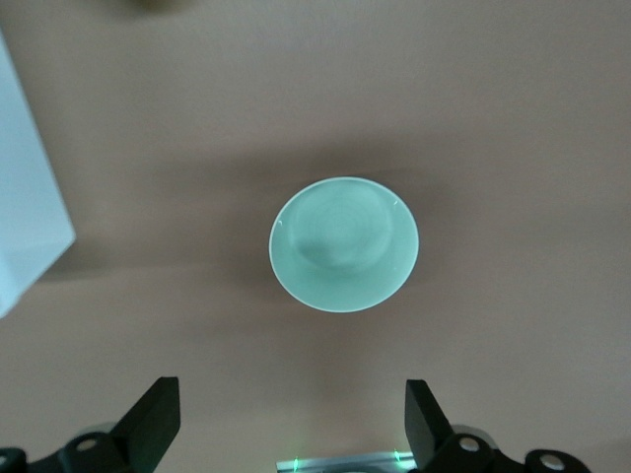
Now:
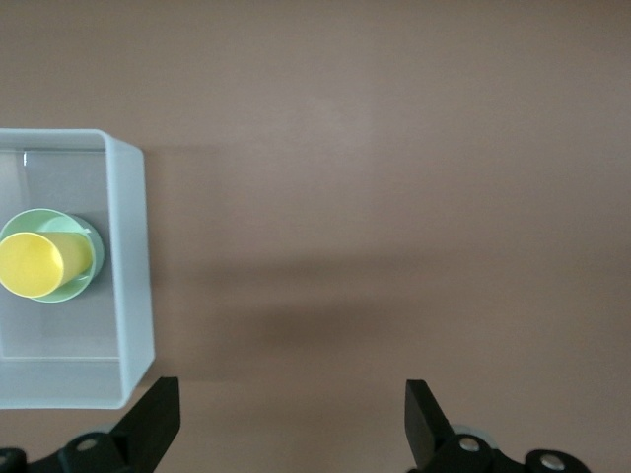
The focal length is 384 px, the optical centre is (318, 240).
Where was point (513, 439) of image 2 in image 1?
[612, 326]
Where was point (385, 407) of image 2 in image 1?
[433, 295]
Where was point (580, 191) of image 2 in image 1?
out of view
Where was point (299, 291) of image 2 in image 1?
[290, 116]
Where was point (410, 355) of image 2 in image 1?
[477, 215]
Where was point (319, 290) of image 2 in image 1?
[326, 112]
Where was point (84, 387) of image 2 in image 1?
out of view
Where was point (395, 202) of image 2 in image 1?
out of view
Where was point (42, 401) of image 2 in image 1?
out of view
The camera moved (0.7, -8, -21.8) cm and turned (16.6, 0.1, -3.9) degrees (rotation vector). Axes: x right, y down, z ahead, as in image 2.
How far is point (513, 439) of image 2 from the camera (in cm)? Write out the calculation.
Match in image 1: (612, 326)
Lens distortion: small
Corrected for the turn = (612, 326) rotated by (-16.6, -0.1, 3.9) degrees = (637, 478)
Disparity in x = 637 - 513 = 124 px
Pixels from centre = 637 - 318 = 319 px
Depth = (focal length × move right - pixels from centre × move ahead) / disparity = (384 × 0.7 - 319 × (-21.8)) / 124 = (268.8 - (-6954.2)) / 124 = 7223 / 124 = 58.2 cm
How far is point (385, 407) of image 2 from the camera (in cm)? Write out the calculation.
Match in image 1: (433, 295)
Lens distortion: small
Corrected for the turn = (433, 295) rotated by (-16.6, -0.1, 3.9) degrees = (435, 426)
Disparity in x = 435 - 385 = 50 px
Pixels from centre = 435 - 318 = 117 px
Depth = (focal length × move right - pixels from centre × move ahead) / disparity = (384 × 0.7 - 117 × (-21.8)) / 50 = (268.8 - (-2550.6)) / 50 = 2819.4 / 50 = 56.4 cm
